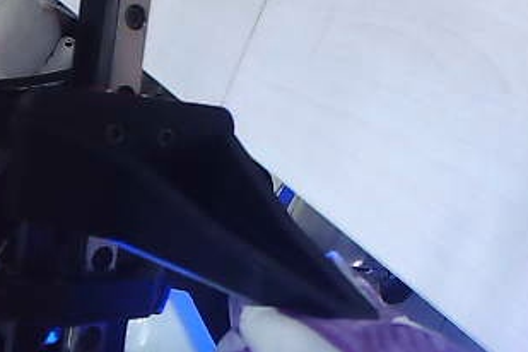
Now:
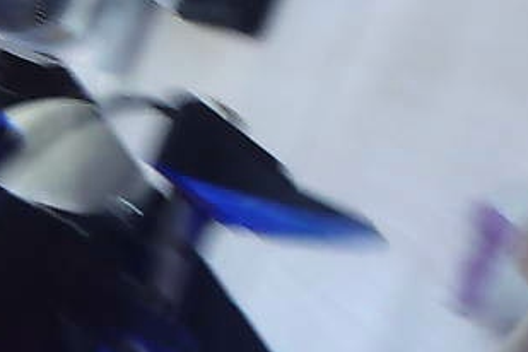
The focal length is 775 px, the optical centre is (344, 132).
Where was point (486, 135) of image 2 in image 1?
out of view
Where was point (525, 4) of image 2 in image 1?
out of view
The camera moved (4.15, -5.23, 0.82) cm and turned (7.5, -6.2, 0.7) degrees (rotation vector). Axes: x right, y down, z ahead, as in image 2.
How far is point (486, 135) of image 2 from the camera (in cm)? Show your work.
Same point in image 1: out of view, so can't triangulate
Depth by eye ≈ 37.2 cm
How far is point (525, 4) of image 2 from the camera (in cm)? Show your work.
Same point in image 1: out of view, so can't triangulate
Depth by eye ≈ 38.2 cm
